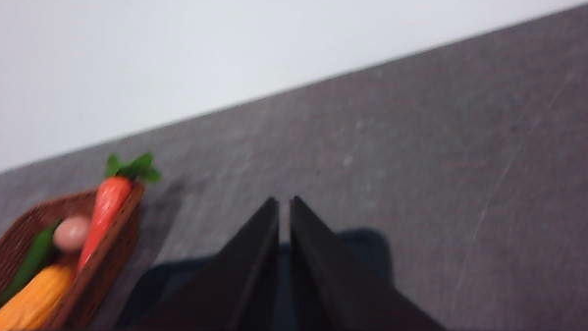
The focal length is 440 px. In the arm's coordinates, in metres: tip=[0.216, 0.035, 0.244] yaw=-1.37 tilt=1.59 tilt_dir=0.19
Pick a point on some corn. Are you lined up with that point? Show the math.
Corn: at (24, 307)
Where the gripper would land if lowered straight down: below the image
Error right in the image ≈ -0.330 m
Error up in the image ≈ 0.232 m
Image right, in the arm's axes = (cos(yaw), sin(yaw)) = (cos(-1.37), sin(-1.37)) = (0.199, -0.980)
Image up, in the arm's axes = (-sin(yaw), cos(yaw)) = (0.980, 0.199)
Move = error right · image right + error up · image up = -0.330 · (0.199, -0.980) + 0.232 · (0.980, 0.199) = (0.162, 0.370) m
Target = tip + move = (0.216, 0.035) + (0.162, 0.370) = (0.378, 0.405) m
Distance to move = √(0.162² + 0.370²) = 0.404 m
Lined up (within 0.02 m)? 0.404 ≥ 0.02, so no
